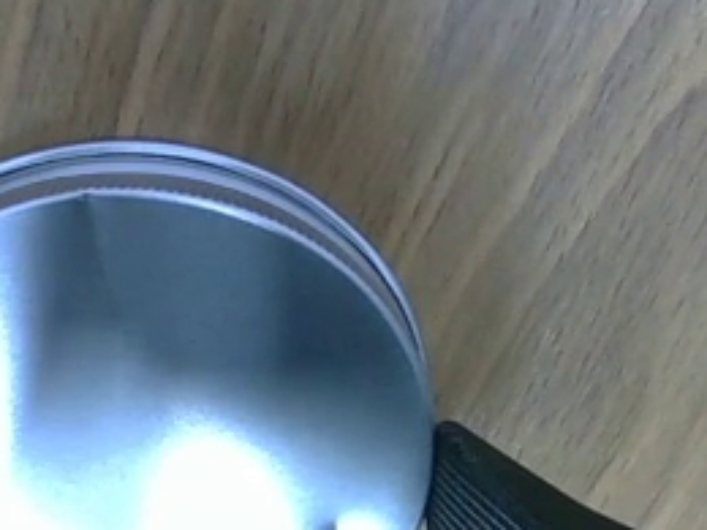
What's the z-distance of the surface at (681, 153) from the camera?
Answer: 0.14m
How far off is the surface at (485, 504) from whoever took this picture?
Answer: 0.12m
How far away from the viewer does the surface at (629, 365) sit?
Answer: 0.16m
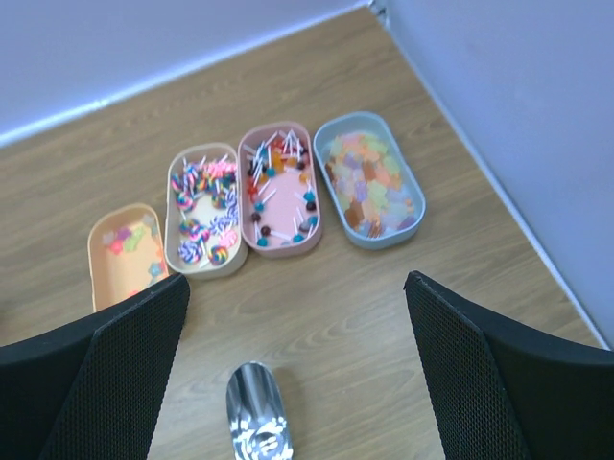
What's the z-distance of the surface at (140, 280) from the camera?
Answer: 0.51m
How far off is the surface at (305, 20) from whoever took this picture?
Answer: 0.68m
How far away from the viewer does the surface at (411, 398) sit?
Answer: 0.41m
